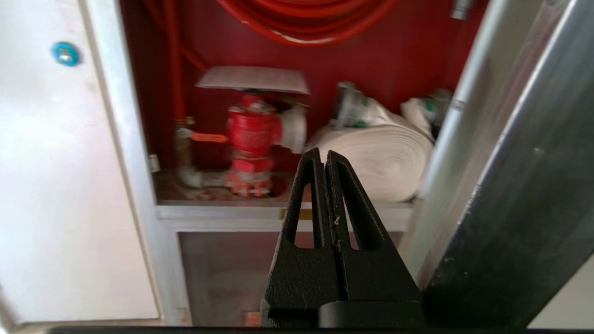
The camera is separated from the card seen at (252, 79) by 0.580 metres.
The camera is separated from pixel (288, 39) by 0.544 metres.
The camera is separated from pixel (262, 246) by 0.746 metres.
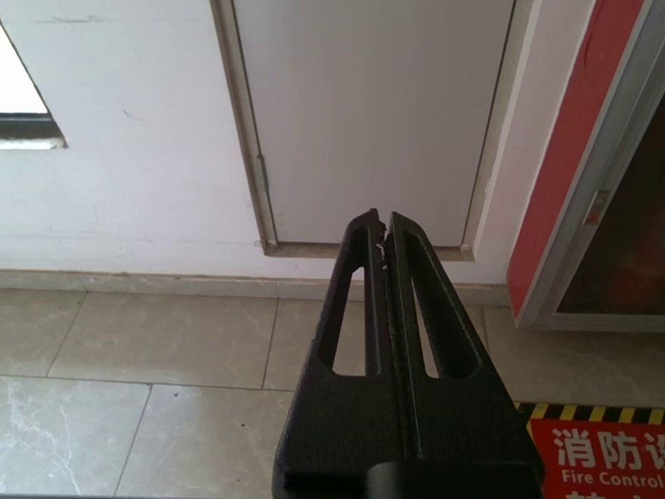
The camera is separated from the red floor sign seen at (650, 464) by 1.111 metres.
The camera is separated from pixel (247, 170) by 1.131 metres.
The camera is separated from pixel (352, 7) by 0.877 metres.
